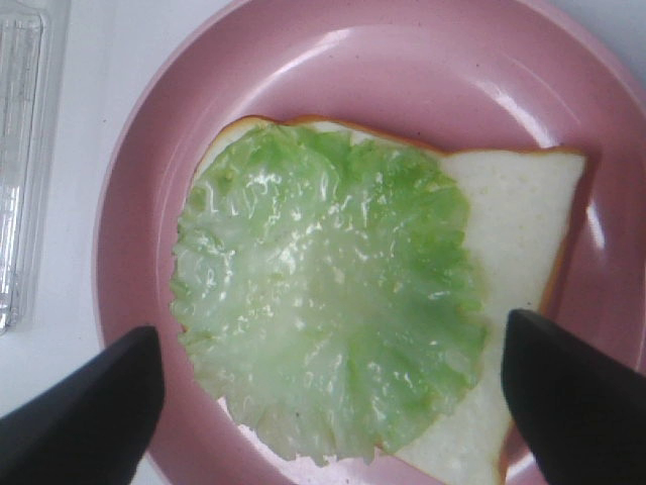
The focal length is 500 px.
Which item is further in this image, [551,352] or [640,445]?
[551,352]

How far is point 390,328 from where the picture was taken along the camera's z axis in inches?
6.25

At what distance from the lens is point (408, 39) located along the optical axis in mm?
178

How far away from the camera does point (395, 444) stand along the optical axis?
159mm

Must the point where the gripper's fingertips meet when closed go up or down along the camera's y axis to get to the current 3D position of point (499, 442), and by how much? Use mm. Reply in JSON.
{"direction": "down", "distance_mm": 33}

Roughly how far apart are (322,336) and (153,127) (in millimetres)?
106

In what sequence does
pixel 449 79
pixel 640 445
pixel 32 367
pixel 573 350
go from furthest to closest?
1. pixel 32 367
2. pixel 449 79
3. pixel 573 350
4. pixel 640 445

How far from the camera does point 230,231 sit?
0.592ft

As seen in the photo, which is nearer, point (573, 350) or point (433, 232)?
point (573, 350)

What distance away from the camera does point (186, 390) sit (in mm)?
214

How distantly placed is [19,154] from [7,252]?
53mm

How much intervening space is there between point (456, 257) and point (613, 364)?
6.3cm

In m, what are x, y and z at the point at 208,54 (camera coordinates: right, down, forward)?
(-0.043, -0.064, 0.191)

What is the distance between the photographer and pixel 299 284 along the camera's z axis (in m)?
0.170

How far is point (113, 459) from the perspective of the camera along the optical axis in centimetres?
9.5

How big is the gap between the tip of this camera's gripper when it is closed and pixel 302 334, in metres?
0.051

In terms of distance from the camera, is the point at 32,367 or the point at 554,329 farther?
the point at 32,367

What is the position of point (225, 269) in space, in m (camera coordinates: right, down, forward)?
(-0.035, 0.016, 0.181)

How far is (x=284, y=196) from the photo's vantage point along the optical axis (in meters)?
0.173

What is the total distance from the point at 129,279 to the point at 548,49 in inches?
6.87

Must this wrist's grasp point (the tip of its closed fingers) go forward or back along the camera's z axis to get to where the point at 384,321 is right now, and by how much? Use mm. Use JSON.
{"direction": "forward", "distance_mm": 39}

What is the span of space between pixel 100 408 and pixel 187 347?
103 mm

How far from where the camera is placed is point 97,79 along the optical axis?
0.247 m

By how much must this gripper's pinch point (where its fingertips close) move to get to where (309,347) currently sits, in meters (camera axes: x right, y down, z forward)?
(-0.005, 0.010, 0.049)

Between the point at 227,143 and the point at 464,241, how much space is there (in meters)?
0.090

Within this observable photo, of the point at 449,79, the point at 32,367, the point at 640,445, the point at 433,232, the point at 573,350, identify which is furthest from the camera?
the point at 32,367

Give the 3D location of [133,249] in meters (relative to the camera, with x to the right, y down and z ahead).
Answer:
(-0.078, 0.010, 0.210)
